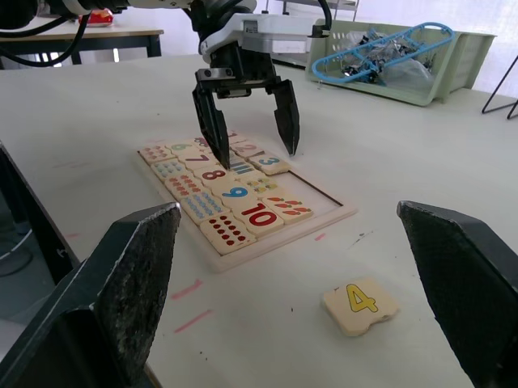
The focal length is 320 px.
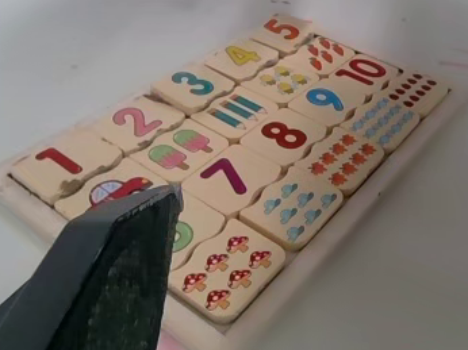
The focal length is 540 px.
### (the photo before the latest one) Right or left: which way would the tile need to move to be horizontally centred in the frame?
left

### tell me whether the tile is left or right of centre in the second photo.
left

